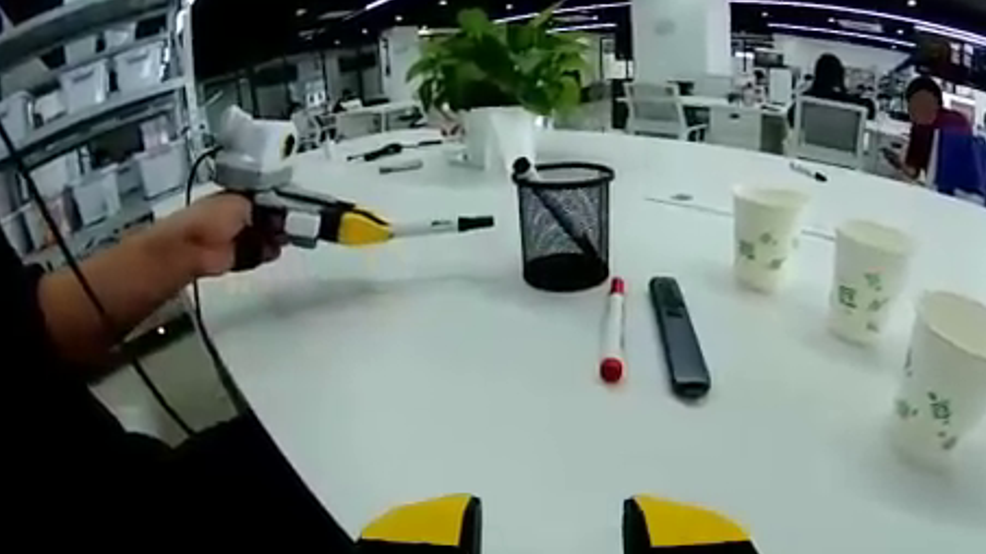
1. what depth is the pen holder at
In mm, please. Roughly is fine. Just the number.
363
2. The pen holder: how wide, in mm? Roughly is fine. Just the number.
75
